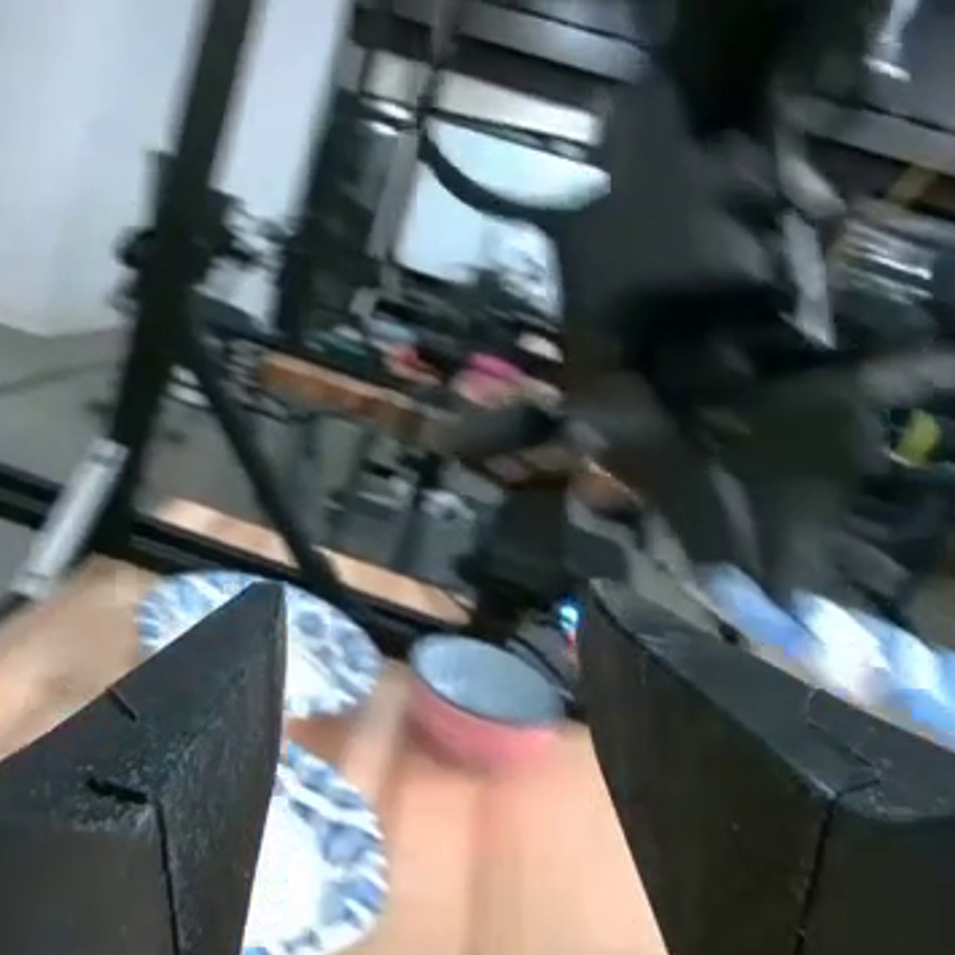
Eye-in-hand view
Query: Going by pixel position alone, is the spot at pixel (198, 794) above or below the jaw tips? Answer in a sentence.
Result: The spot at pixel (198, 794) appears below the jaw tips in the image.
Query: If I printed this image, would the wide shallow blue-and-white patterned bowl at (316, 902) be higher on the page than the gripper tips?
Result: No.
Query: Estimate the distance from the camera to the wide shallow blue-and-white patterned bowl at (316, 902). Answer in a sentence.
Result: As far as I can tell, the wide shallow blue-and-white patterned bowl at (316, 902) is 488 millimeters from the camera.
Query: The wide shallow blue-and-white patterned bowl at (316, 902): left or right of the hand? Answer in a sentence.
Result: The wide shallow blue-and-white patterned bowl at (316, 902) is positioned to the gripper's left.
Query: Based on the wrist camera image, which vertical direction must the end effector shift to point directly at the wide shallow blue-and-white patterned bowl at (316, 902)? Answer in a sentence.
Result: In image space, the end effector points at the wide shallow blue-and-white patterned bowl at (316, 902) after moving down.
